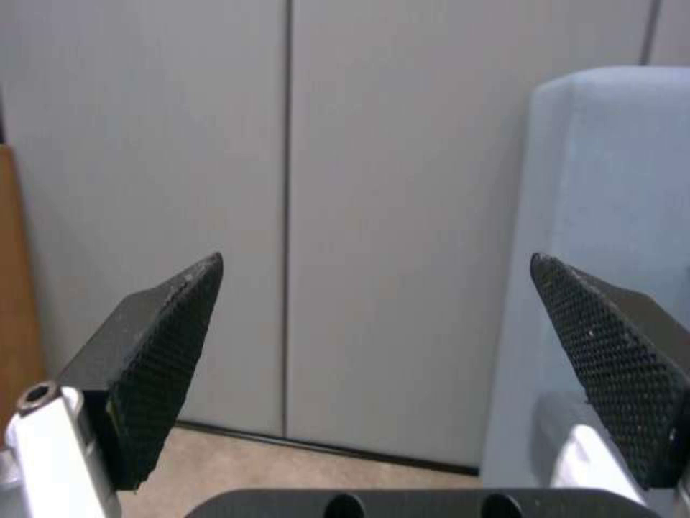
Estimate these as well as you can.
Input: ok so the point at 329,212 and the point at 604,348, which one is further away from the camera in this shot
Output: point at 329,212
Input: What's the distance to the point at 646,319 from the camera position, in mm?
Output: 80
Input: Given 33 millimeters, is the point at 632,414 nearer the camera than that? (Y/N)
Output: N
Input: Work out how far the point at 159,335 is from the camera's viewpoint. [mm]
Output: 83
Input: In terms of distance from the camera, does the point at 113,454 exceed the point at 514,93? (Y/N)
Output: N
